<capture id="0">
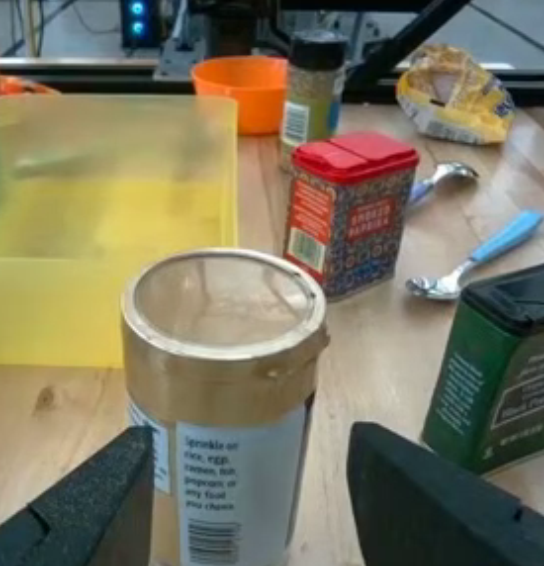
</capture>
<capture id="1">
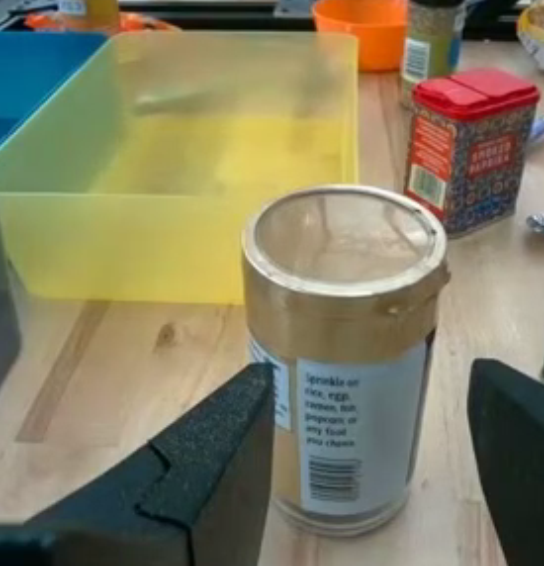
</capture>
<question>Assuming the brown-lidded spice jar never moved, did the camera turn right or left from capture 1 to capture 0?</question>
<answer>Right.</answer>
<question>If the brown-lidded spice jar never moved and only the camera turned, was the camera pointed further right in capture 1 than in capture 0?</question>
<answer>No.</answer>
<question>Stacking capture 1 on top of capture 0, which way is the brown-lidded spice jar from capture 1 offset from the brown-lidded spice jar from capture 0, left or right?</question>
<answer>Right.</answer>
